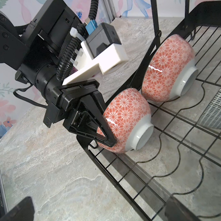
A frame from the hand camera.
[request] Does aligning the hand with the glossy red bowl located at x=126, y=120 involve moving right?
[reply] yes
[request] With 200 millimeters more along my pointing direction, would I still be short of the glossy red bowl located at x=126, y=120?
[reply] no
